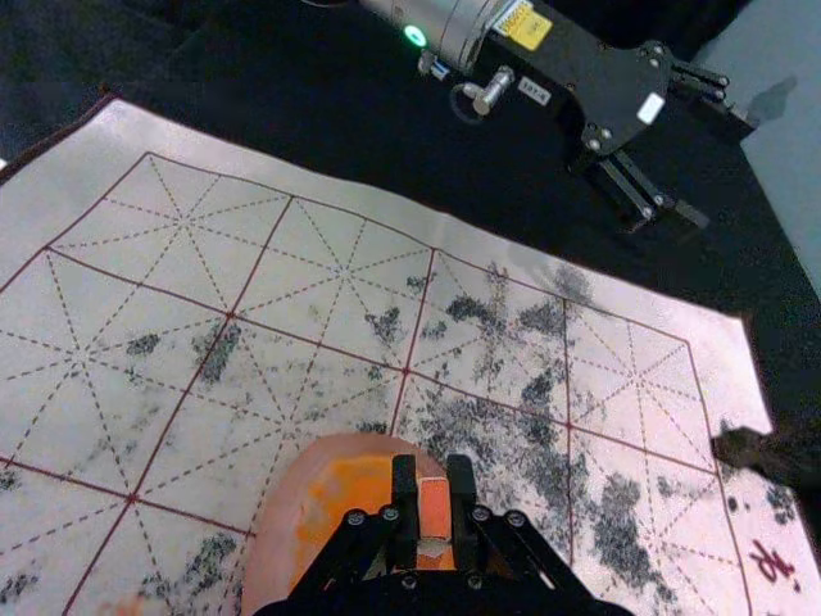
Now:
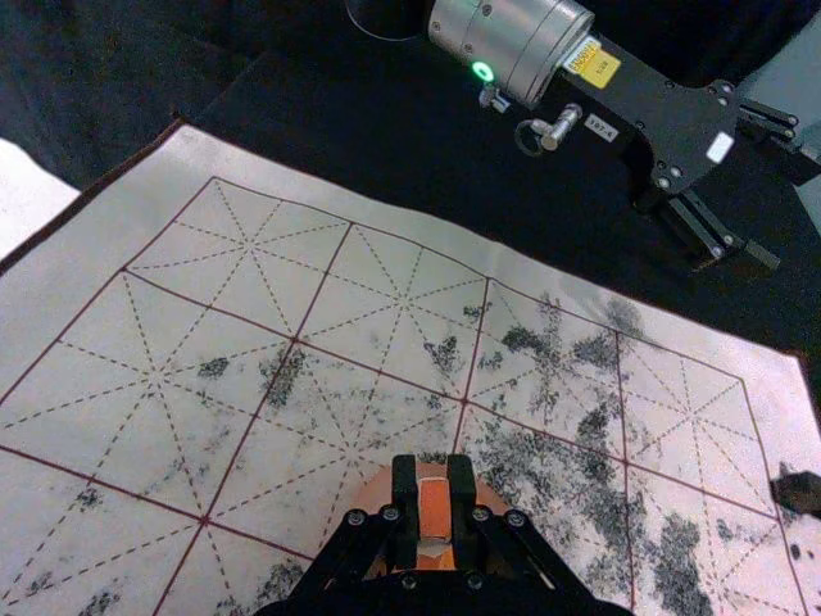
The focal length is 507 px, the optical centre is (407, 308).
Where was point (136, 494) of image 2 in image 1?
[58, 475]
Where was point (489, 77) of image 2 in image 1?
[421, 42]
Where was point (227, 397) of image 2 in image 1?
[157, 374]
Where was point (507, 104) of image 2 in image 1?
[446, 71]
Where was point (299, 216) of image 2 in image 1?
[237, 190]
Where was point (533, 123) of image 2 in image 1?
[464, 87]
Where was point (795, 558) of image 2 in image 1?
[732, 511]
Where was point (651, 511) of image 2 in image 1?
[593, 472]
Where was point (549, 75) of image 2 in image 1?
[480, 37]
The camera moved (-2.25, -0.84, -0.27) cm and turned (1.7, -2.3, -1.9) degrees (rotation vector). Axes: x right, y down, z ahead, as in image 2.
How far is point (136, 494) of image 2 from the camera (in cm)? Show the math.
Same point in image 1: (58, 475)
Lens distortion: small
Without the rotation = (58, 475) rotated by (-1.7, 2.3, 1.9) degrees = (79, 476)
Parallax in x = 79 - 136 = -57 px
Pixels from centre = 79 - 407 = -328 px
Depth = (focal length × move right - pixels from centre × move ahead) / parallax = (507 × (-2.25) - (-328) × (-0.27)) / (-57) = (-1140.75 - 88.56) / (-57) = -1229.31 / (-57) = 21.6 cm
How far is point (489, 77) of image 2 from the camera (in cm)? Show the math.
Same point in image 1: (421, 42)
Lens distortion: small
Without the rotation = (421, 42) rotated by (-1.7, 2.3, 1.9) degrees = (449, 61)
Parallax in x = 449 - 489 = -40 px
Pixels from centre = 449 - 407 = 42 px
Depth = (focal length × move right - pixels from centre × move ahead) / parallax = (507 × (-2.25) - 42 × (-0.27)) / (-40) = (-1140.75 - (-11.34)) / (-40) = -1129.41 / (-40) = 28.2 cm
